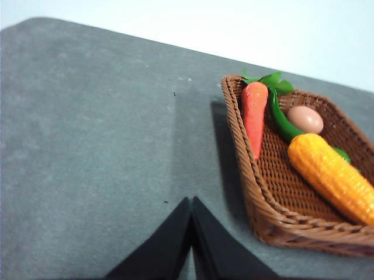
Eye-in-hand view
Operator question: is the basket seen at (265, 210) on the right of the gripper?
yes
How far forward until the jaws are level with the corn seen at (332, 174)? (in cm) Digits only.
16.1
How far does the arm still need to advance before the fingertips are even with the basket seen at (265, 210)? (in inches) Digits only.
2.8
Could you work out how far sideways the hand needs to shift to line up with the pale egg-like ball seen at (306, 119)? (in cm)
right by 17.8
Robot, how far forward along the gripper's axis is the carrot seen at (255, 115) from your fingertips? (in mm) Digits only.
255
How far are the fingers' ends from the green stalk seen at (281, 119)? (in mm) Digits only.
329
